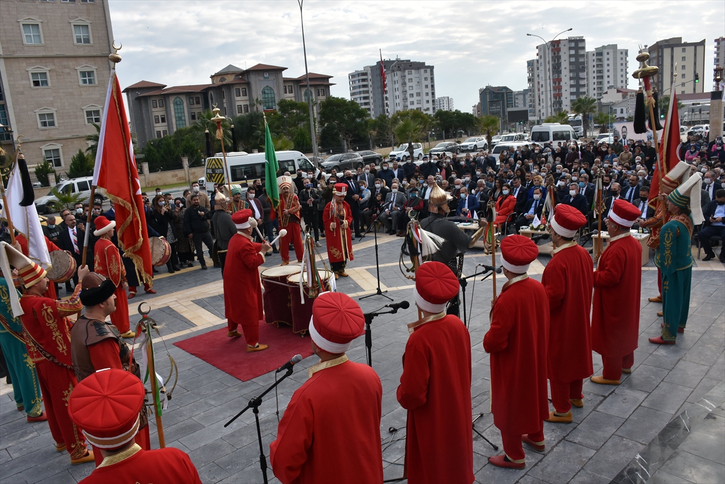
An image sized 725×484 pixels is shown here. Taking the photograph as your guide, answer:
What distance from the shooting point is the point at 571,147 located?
72.6 feet

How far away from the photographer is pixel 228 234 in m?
9.88

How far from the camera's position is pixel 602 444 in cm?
495

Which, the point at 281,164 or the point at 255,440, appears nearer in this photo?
the point at 255,440

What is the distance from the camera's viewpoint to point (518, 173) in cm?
1573

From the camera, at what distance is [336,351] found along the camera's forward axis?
9.82 ft

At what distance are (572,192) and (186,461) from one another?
41.3ft

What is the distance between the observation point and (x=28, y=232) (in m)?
5.99

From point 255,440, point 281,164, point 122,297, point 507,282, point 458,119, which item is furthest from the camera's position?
point 458,119

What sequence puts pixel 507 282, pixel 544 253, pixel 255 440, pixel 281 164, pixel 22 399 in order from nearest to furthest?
pixel 507 282
pixel 255 440
pixel 22 399
pixel 544 253
pixel 281 164

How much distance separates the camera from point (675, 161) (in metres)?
7.70

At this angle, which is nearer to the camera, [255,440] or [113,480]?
[113,480]

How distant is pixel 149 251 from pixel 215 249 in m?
4.36

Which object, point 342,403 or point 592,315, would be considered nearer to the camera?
point 342,403

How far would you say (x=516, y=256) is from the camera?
4.37 m

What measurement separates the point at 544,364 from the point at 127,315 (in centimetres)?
714

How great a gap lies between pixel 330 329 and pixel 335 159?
36.6 metres

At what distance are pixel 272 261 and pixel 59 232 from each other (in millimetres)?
4860

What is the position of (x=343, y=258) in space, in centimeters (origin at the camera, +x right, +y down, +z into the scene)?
(-41, 37, 1149)

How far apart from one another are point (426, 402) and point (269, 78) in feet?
257

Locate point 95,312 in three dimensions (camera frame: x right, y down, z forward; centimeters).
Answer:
(-214, 57, 423)

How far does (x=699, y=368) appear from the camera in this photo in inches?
252

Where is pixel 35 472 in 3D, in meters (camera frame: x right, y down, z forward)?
(-3.20, 2.26, 5.18)
